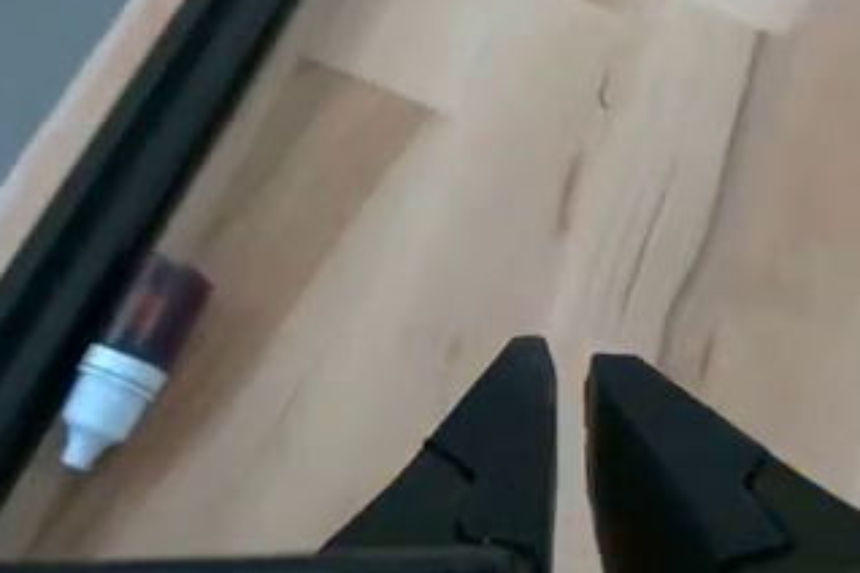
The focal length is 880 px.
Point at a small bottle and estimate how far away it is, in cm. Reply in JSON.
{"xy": [128, 358], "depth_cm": 19.1}
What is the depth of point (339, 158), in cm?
23.2
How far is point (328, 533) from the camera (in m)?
0.20
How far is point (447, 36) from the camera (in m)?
0.25
